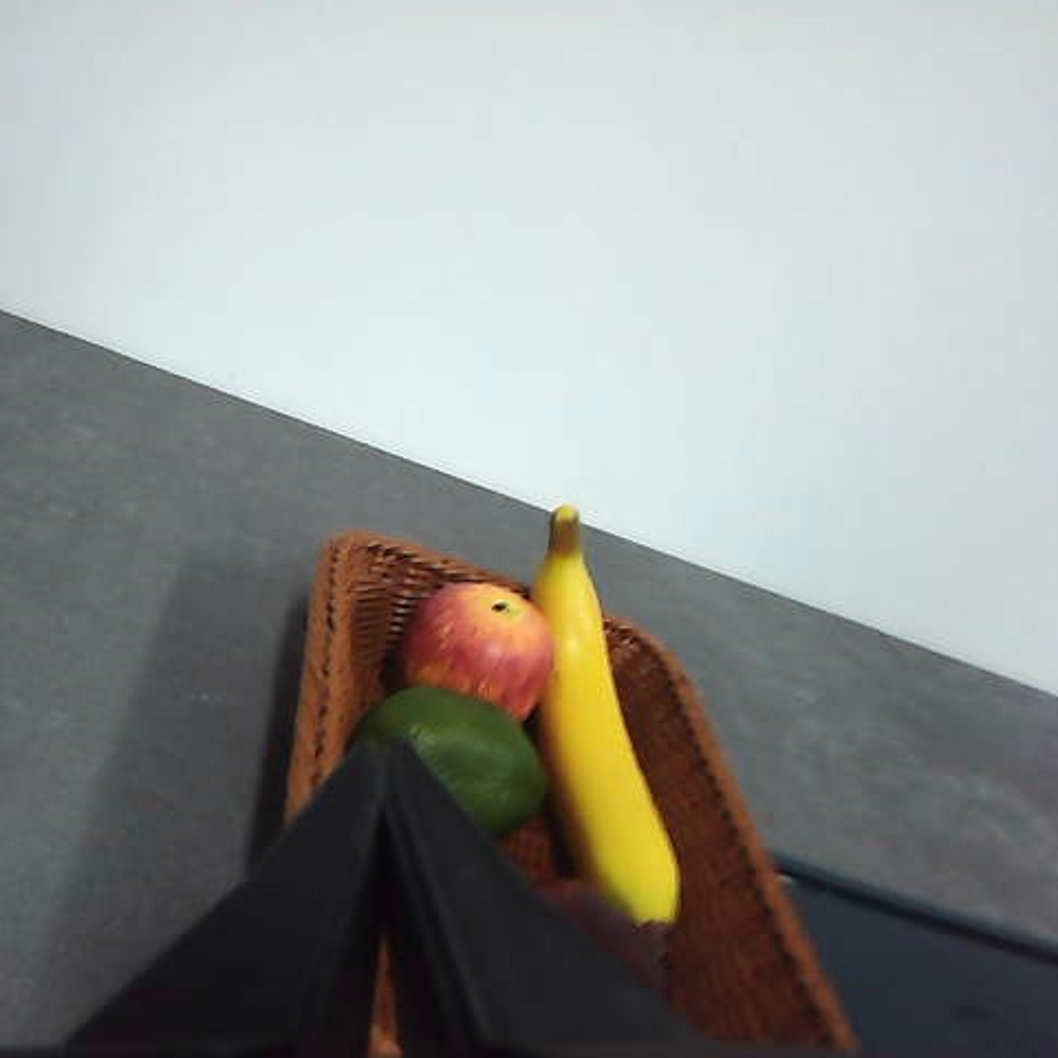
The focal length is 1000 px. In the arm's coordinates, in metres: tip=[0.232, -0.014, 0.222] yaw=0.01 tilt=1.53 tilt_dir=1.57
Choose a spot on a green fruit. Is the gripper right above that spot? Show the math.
Green fruit: at (468, 739)
Where the gripper would land: below the image
Offset right in the image ≈ 0.081 m
Offset up in the image ≈ 0.221 m
Image right, in the arm's axes = (cos(yaw), sin(yaw)) = (cos(0.01), sin(0.01)) = (1.000, 0.010)
Image up, in the arm's axes = (-sin(yaw), cos(yaw)) = (-0.010, 1.000)
Move = offset right × image right + offset up × image up = 0.081 × (1.000, 0.010) + 0.221 × (-0.010, 1.000) = (0.079, 0.222) m
New position = tip + move = (0.232, -0.014) + (0.079, 0.222) = (0.311, 0.208) m
Distance to move = √(0.079² + 0.222²) = 0.236 m
Lined up (within 0.02 m)? 0.236 ≥ 0.02, so no
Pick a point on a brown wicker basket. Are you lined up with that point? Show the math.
Brown wicker basket: at (748, 979)
Where the gripper would land: below the image
Offset right in the image ≈ 0.196 m
Offset up in the image ≈ 0.167 m
Image right, in the arm's axes = (cos(yaw), sin(yaw)) = (cos(0.01), sin(0.01)) = (1.000, 0.010)
Image up, in the arm's axes = (-sin(yaw), cos(yaw)) = (-0.010, 1.000)
Move = offset right × image right + offset up × image up = 0.196 × (1.000, 0.010) + 0.167 × (-0.010, 1.000) = (0.194, 0.169) m
New position = tip + move = (0.232, -0.014) + (0.194, 0.169) = (0.426, 0.155) m
Distance to move = √(0.194² + 0.169²) = 0.257 m
Lined up (within 0.02 m)? 0.257 ≥ 0.02, so no
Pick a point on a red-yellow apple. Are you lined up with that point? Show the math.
Red-yellow apple: at (479, 640)
Where the gripper would land: below the image
Offset right in the image ≈ 0.086 m
Offset up in the image ≈ 0.278 m
Image right, in the arm's axes = (cos(yaw), sin(yaw)) = (cos(0.01), sin(0.01)) = (1.000, 0.010)
Image up, in the arm's axes = (-sin(yaw), cos(yaw)) = (-0.010, 1.000)
Move = offset right × image right + offset up × image up = 0.086 × (1.000, 0.010) + 0.278 × (-0.010, 1.000) = (0.083, 0.279) m
New position = tip + move = (0.232, -0.014) + (0.083, 0.279) = (0.315, 0.265) m
Distance to move = √(0.083² + 0.279²) = 0.291 m
Lined up (within 0.02 m)? 0.291 ≥ 0.02, so no
